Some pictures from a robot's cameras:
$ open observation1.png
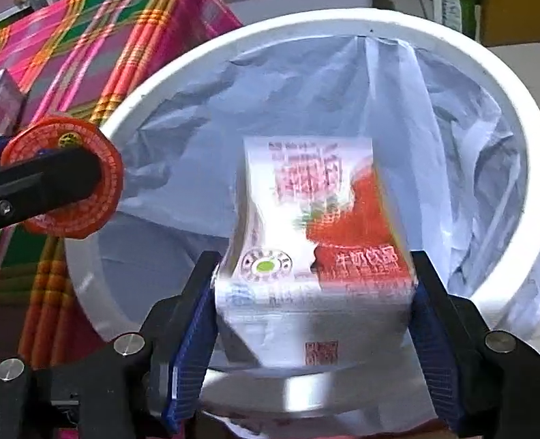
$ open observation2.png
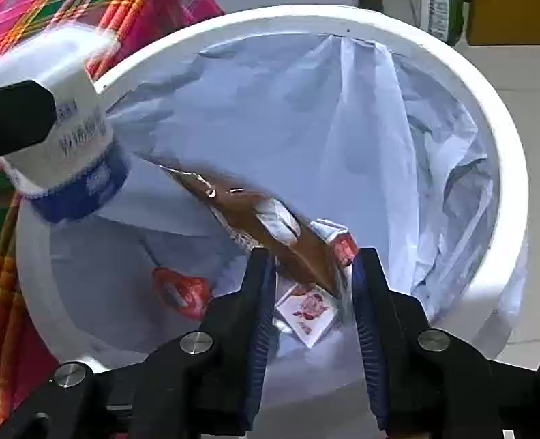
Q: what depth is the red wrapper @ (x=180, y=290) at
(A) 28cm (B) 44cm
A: (A)
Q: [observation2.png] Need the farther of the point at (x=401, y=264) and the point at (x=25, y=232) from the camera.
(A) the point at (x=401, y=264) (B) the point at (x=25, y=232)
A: (A)
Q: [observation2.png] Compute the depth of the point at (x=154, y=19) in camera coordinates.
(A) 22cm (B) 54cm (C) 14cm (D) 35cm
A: (D)
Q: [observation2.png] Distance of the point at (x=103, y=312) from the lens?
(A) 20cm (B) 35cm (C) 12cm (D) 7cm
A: (A)
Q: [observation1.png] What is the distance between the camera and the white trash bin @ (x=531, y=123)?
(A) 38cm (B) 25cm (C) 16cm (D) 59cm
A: (C)
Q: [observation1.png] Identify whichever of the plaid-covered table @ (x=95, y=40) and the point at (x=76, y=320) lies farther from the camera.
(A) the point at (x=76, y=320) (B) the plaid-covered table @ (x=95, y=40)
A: (B)
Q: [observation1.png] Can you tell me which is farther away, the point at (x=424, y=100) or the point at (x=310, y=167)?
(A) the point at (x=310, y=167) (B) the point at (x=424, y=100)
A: (B)
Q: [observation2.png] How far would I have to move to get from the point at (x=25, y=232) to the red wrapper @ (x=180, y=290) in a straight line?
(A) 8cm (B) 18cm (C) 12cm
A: (C)
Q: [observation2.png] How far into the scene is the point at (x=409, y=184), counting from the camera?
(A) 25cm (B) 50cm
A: (A)
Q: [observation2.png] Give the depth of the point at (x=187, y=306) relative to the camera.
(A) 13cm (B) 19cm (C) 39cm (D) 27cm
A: (D)
